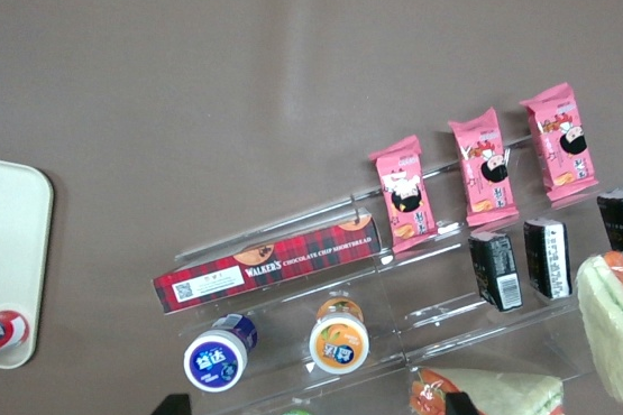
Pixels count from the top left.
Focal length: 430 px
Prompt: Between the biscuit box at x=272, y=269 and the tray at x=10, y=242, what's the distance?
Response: Around 36.9 cm

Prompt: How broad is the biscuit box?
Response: Around 4.2 cm

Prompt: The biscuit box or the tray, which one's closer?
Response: The biscuit box

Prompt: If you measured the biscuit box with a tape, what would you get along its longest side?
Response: Around 23.6 cm

